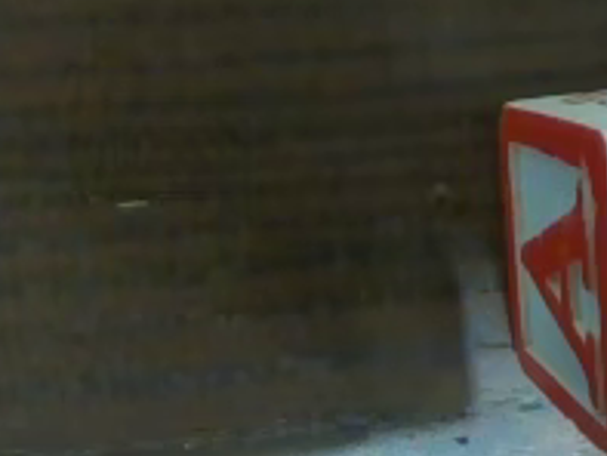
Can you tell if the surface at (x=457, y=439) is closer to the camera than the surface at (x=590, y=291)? No.
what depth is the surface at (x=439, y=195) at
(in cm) 10.5 cm.
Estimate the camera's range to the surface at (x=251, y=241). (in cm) 10.4 cm.
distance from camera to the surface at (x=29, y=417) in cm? 10.5 cm.
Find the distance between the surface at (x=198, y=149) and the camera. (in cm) 10.2 cm.
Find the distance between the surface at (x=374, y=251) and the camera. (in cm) 10.6 cm.
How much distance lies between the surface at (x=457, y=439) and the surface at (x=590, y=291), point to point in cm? 3.4 cm.
